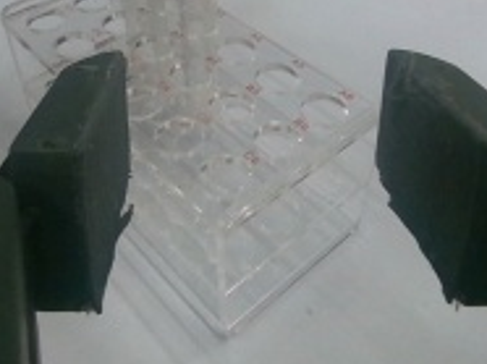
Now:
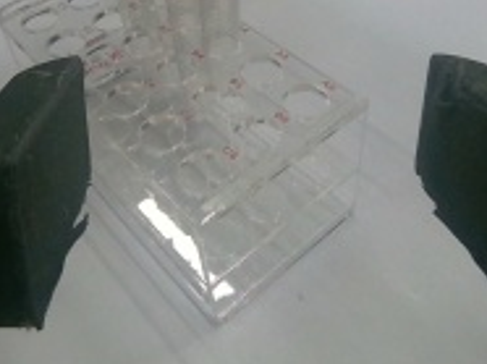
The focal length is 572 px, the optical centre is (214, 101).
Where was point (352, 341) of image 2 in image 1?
[363, 357]
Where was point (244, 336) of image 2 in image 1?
[253, 351]
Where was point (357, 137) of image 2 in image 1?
[359, 153]
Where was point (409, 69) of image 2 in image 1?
hidden
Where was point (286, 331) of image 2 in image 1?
[296, 346]
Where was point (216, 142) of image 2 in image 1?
[235, 147]
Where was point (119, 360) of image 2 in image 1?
out of view
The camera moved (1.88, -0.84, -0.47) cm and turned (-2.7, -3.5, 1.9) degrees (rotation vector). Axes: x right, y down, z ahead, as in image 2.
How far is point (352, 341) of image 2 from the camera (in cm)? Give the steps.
In image 1: (363, 357)
Lens distortion: small
Corrected for the turn = (363, 357) rotated by (2.7, 3.5, -1.9) degrees = (406, 324)
Shift in x = 406 - 352 = 54 px
Pixels from centre = 406 - 214 = 192 px
Depth = (focal length × move right - pixels from centre × move ahead) / shift = (572 × 1.88 - 192 × (-0.47)) / 54 = (1075.36 - (-90.24)) / 54 = 1165.6 / 54 = 21.6 cm
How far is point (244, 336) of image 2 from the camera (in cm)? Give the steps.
In image 1: (253, 351)
Lens distortion: small
Corrected for the turn = (253, 351) rotated by (2.7, 3.5, -1.9) degrees = (295, 319)
Shift in x = 295 - 244 = 51 px
Pixels from centre = 295 - 214 = 81 px
Depth = (focal length × move right - pixels from centre × move ahead) / shift = (572 × 1.88 - 81 × (-0.47)) / 51 = (1075.36 - (-38.07)) / 51 = 1113.43 / 51 = 21.8 cm
